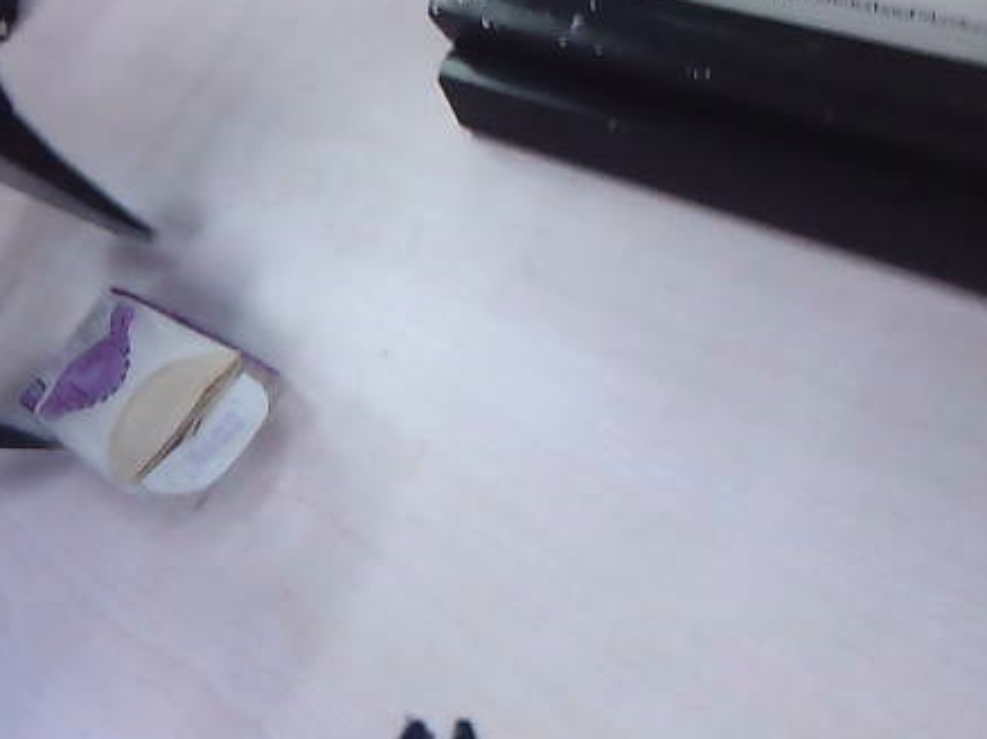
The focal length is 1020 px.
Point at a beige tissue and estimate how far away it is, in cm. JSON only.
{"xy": [185, 413], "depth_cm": 31.8}
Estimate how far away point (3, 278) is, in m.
0.424
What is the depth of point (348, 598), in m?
0.299
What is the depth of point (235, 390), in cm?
31.9
